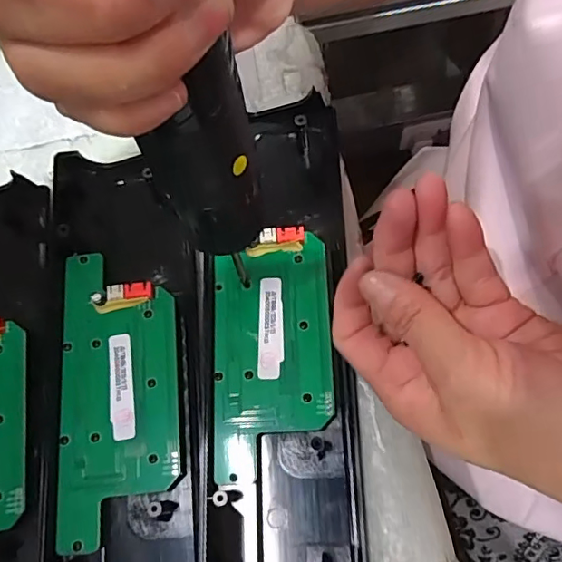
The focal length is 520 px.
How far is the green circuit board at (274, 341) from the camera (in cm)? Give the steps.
Endpoints: (253, 246), (253, 481)
Real span ≈ 10.9 cm
Span in pixels = 481 - 246 = 235 px
Depth = focal length × real span / span in pixels = 520 × 10.9 / 235 = 24.1 cm
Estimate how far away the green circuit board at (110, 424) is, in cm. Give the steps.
Endpoints: (99, 254), (88, 555)
Real span ≈ 13.7 cm
Span in pixels = √((99 - 88)² + (555 - 254)²) = 301 px
Depth = focal length × real span / span in pixels = 520 × 13.7 / 301 = 23.7 cm
